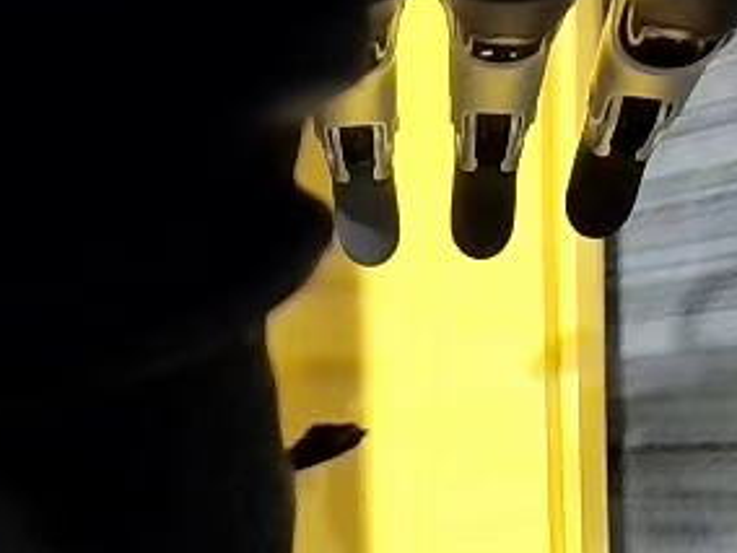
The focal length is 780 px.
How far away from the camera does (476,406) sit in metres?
0.423

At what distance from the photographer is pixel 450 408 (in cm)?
43.0

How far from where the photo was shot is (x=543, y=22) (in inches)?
4.51

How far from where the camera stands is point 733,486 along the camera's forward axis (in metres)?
0.521

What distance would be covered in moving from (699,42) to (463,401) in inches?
13.15

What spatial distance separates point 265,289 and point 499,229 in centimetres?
12.1

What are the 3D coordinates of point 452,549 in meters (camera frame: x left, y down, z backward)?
(-0.046, 0.152, -0.419)

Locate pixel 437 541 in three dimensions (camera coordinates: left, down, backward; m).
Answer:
(-0.037, 0.149, -0.424)

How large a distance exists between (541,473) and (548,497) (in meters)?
0.013

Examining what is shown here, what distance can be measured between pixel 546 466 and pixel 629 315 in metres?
0.210

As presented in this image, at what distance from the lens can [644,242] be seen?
575 millimetres

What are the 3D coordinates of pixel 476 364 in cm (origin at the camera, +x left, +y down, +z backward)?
(-5.9, 4.9, -42.7)

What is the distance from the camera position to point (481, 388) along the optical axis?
0.423m

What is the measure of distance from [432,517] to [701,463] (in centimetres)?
23.1

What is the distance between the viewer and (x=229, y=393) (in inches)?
2.48

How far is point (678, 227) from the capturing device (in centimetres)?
56.1

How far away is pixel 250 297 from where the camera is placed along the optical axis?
61 millimetres
